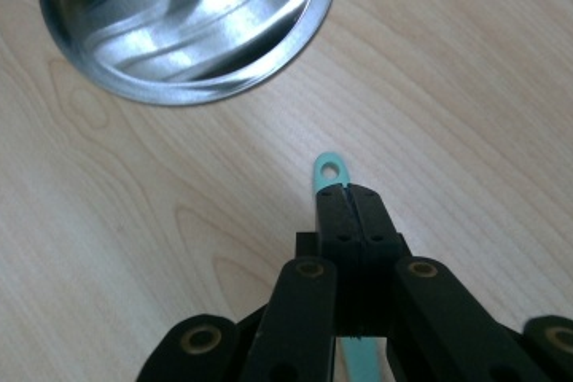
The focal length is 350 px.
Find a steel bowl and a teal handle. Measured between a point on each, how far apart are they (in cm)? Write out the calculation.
Steel bowl: at (187, 50), depth ~ 16.1 cm
Teal handle: at (331, 172), depth ~ 15.4 cm
Gap in the image plane ~ 8.8 cm
Depth gap = 16.1 - 15.4 = 0.7 cm
Total distance = sqrt(gap in the image plane**2 + depth gap**2) = sqrt(8.8**2 + 0.7**2) = 8.8 cm
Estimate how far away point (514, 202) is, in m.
0.149
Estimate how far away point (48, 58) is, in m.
0.164
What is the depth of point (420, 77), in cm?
16.0
